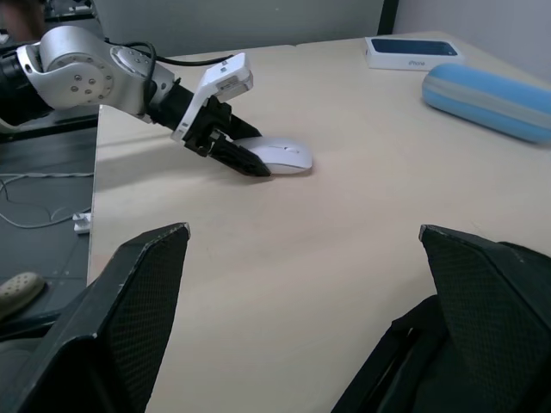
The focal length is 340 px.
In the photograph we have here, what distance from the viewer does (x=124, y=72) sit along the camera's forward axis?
0.32m

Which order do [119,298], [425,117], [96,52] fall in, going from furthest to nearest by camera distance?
[425,117] > [96,52] > [119,298]

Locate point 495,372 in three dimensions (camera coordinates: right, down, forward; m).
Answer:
(0.044, 0.034, 0.068)

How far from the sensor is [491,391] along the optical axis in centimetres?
6.9

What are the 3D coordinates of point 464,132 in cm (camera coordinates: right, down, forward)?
(26.2, -10.3, 46.4)

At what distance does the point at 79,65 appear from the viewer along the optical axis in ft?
0.96

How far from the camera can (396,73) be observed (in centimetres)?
61.1

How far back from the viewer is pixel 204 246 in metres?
0.30

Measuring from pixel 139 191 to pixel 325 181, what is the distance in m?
0.20

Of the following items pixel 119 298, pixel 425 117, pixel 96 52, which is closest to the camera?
pixel 119 298

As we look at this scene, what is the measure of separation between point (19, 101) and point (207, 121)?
6.58 inches

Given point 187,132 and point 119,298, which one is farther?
point 187,132

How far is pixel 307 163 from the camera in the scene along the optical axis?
0.39m

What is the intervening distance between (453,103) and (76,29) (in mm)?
478

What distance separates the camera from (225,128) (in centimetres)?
37.0

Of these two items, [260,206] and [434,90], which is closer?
[260,206]

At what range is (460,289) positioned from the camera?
0.08 m

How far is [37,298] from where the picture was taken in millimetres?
1156

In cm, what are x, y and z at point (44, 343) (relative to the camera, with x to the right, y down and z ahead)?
(-3.9, 2.3, 5.6)

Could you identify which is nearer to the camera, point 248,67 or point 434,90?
point 248,67

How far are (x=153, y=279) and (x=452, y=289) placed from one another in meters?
0.07

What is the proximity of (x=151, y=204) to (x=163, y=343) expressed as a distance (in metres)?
0.28

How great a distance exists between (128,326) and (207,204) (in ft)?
0.91
